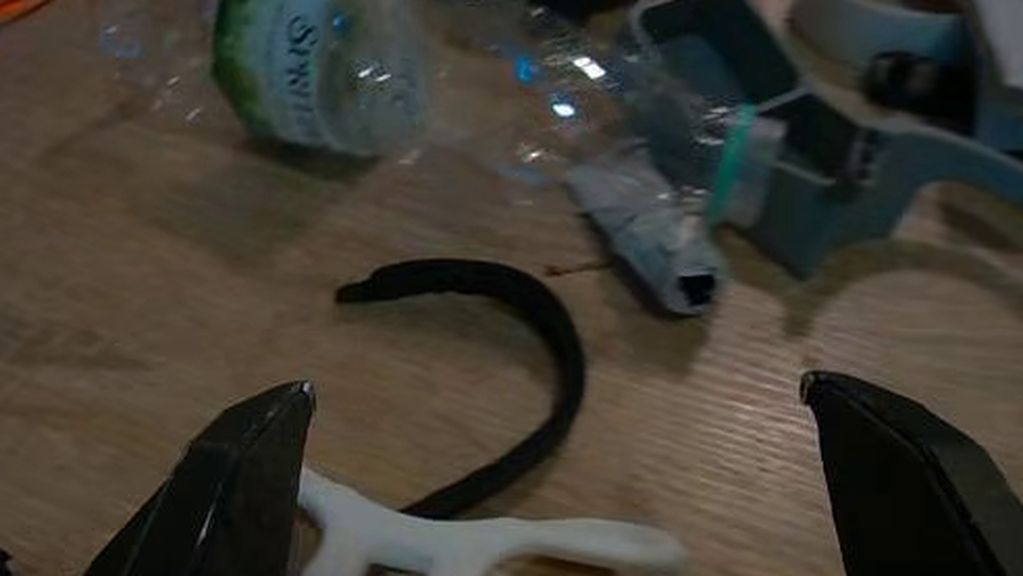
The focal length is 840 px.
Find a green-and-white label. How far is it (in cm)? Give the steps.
Location: (346, 55)
Opposite edges: (215, 21), (425, 63)
Apparent size = sqrt((425 - 215)^2 + (63 - 21)^2) = 214 px
Actual size ≈ 7.2 cm
Depth = focal length * actual size / apparent size = 840 * 7.2 / 214 = 28.3 cm
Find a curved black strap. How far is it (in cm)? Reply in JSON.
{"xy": [568, 369], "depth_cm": 24.1}
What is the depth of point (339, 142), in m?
0.298
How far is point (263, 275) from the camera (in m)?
0.277
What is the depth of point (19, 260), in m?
0.283
